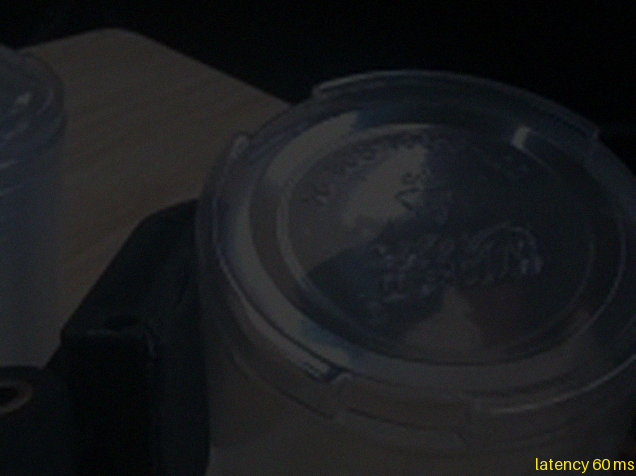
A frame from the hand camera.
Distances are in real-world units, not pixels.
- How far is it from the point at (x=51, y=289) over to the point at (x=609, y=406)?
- 118 millimetres
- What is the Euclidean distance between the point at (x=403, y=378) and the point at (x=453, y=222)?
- 22 millimetres
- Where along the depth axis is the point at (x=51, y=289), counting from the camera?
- 159 millimetres
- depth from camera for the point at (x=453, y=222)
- 87 millimetres
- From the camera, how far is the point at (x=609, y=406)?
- 77 millimetres
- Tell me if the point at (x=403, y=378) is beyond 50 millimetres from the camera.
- Yep
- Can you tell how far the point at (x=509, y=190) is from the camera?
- 91 millimetres
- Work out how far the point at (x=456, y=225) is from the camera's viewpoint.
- 86 millimetres
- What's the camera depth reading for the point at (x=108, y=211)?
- 437 millimetres
